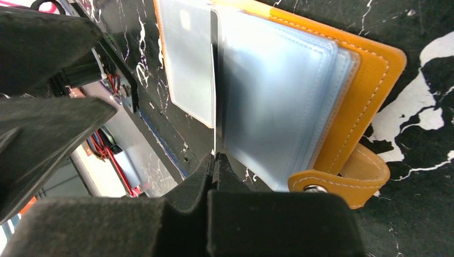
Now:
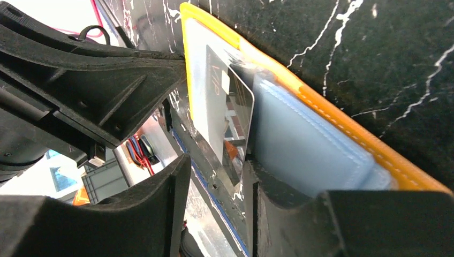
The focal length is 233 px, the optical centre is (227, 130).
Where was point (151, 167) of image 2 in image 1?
[113, 156]
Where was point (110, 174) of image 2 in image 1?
[62, 174]
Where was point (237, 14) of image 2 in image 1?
out of view
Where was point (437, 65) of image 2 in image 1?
[366, 5]
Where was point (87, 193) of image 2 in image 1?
hidden
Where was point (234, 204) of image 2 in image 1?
hidden
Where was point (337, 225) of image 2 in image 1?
on the gripper
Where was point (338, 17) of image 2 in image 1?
out of view
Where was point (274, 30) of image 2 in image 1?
out of view
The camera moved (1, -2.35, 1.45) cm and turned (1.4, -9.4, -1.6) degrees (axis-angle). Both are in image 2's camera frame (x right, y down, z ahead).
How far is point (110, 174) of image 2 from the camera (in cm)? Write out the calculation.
In image 1: (62, 174)
Lens distortion: small
Without the rotation = (62, 174) rotated by (-1.4, 9.4, 1.6) degrees = (112, 172)
Parallax in x = 112 − 110 = 2 px, too small to triangulate
Estimated depth ≈ 221.1 cm
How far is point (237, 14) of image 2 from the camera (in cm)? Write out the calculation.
In image 1: out of view, so can't triangulate
Estimated depth ≈ 11.3 cm
